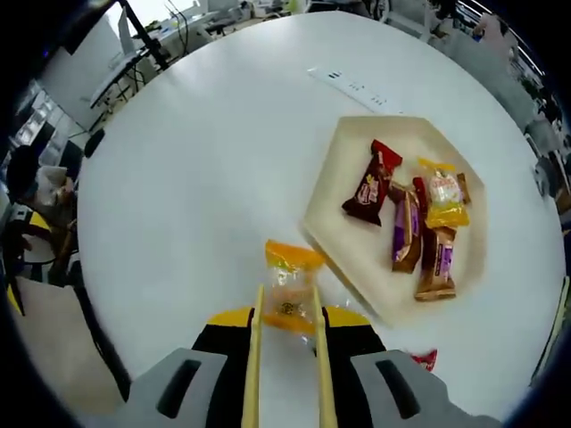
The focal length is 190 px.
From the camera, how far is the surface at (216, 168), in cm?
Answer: 19.9 cm
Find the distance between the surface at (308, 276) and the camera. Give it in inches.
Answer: 5.3 in
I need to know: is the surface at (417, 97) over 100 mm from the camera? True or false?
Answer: True
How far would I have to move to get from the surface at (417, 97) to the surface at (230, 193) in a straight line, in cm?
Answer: 32.4 cm
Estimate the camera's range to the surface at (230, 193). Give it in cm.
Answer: 18.8 cm
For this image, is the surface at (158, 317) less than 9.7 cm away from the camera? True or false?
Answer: False
